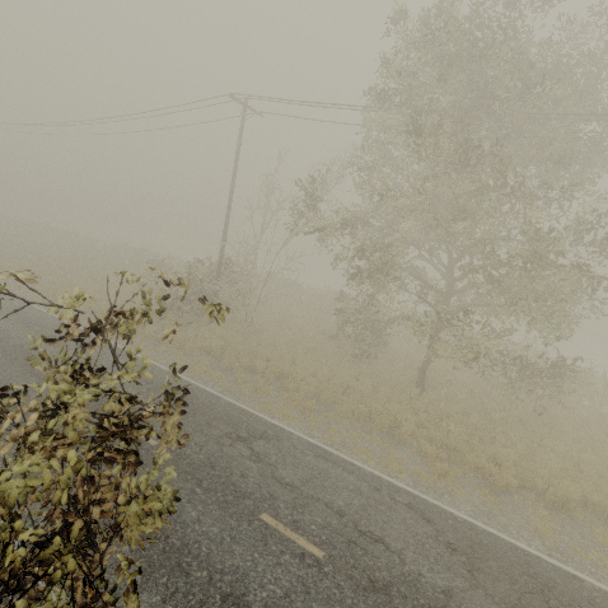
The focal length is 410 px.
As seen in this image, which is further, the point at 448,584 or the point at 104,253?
the point at 104,253

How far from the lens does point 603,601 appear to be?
341 inches

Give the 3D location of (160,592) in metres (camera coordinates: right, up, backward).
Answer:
(-2.39, -4.75, -6.85)

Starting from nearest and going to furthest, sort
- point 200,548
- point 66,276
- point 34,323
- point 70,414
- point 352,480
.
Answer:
point 70,414 < point 200,548 < point 352,480 < point 34,323 < point 66,276

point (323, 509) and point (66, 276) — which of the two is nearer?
point (323, 509)

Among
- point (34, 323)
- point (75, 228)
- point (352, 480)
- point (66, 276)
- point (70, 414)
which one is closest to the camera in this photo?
point (70, 414)

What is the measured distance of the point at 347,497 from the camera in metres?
10.1

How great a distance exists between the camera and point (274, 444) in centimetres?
1172

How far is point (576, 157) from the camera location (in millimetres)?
14943

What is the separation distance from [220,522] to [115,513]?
5.04m

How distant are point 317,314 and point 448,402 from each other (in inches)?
492

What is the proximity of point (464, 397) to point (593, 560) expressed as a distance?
8.15 m

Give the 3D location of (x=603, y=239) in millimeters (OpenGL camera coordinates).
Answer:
(7925, 1747, -11400)

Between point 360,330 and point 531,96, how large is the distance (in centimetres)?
1108

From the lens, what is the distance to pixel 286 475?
10.4 meters

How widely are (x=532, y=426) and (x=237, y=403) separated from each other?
1142cm

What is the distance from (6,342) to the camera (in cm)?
1498

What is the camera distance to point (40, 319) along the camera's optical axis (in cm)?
1819

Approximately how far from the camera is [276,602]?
23.2ft

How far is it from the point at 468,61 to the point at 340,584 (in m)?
13.2

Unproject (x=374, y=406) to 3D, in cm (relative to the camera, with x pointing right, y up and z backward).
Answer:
(251, -372, -1540)

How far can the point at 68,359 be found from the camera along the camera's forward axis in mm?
4569

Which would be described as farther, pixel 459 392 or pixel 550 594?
pixel 459 392
